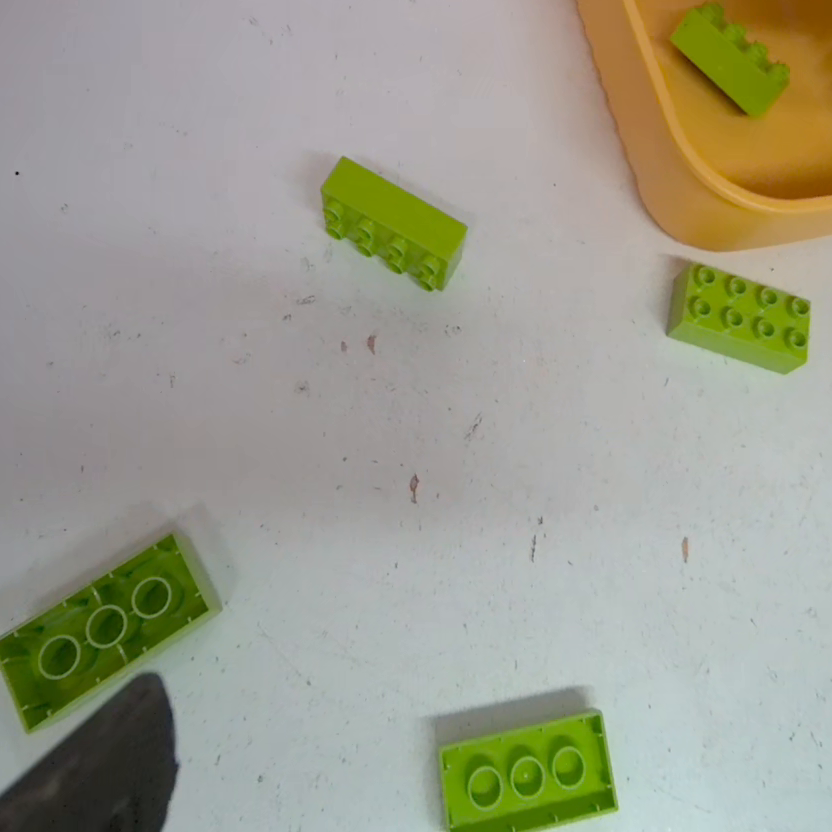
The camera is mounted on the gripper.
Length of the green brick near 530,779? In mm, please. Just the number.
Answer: 64
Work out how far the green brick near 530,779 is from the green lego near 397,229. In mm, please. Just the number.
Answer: 210
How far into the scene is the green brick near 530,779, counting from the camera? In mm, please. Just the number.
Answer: 251
